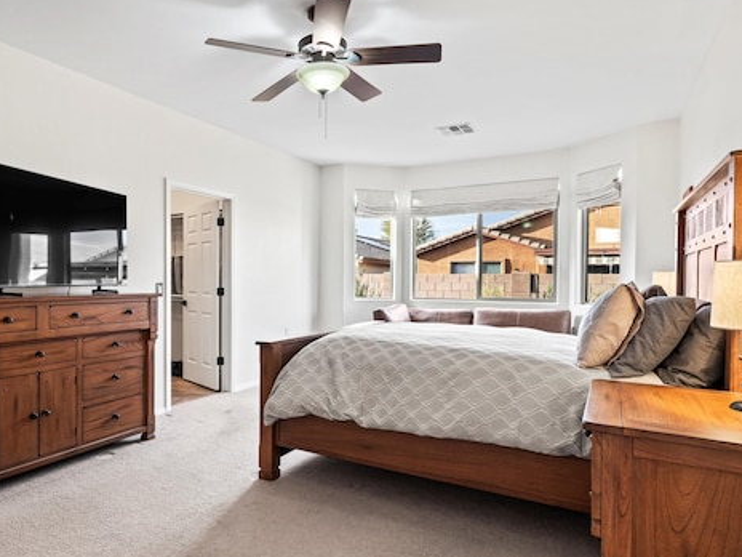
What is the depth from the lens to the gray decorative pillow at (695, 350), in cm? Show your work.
Edges: (703, 303), (703, 388)
Actual size parallel to the image plane ≈ 36.2 cm
Size in the image = 388 − 303 = 85 px
Focal length ≈ 500 px
Distance from the camera = focal length × actual size / size in the image = 500 × 36.2 / 85 = 212.9 cm
